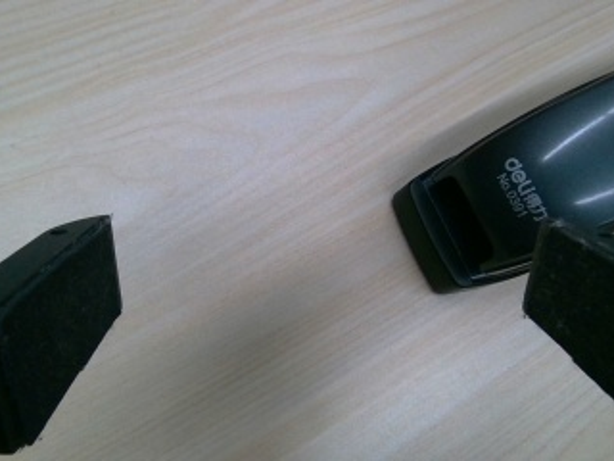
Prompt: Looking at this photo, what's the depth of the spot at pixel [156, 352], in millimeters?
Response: About 145 mm

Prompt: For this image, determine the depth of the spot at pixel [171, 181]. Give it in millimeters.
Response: About 162 mm

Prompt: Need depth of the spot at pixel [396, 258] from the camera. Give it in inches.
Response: About 6.6 in

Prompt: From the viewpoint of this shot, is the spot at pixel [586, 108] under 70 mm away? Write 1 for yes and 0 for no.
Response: 0

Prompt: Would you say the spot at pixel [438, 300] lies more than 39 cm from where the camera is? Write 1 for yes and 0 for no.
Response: 0

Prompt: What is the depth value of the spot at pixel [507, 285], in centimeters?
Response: About 17.2 cm

